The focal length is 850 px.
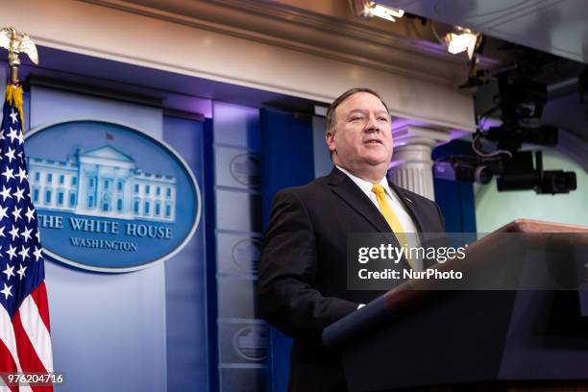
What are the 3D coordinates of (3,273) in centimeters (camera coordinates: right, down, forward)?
(-116, 31, 341)

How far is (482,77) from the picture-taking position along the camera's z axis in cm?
557

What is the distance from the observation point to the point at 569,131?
635cm

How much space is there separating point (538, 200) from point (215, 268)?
326 centimetres

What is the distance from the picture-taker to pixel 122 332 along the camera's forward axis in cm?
429

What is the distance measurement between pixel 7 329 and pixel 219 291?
56.6 inches

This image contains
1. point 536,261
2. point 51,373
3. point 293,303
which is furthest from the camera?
point 51,373

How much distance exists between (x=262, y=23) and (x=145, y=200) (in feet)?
3.76

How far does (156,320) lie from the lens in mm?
4406

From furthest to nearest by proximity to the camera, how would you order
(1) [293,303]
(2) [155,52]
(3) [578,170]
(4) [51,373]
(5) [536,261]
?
(3) [578,170] → (2) [155,52] → (4) [51,373] → (1) [293,303] → (5) [536,261]

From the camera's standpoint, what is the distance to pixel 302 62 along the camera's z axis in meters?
4.86

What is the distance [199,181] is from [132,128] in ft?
1.72

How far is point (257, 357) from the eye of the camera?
4629 mm

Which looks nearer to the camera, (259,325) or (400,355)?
(400,355)

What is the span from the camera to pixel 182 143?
4844mm

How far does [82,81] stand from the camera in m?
4.41

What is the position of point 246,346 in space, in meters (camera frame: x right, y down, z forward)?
(-0.26, 0.81, 4.61)

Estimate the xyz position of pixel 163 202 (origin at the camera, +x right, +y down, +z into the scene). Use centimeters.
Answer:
(-69, 3, 455)

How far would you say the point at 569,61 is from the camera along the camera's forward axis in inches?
231

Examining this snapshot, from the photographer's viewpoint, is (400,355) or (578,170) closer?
(400,355)

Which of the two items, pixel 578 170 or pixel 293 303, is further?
pixel 578 170

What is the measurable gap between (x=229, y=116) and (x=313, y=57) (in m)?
0.60

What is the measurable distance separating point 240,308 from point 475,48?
211 cm
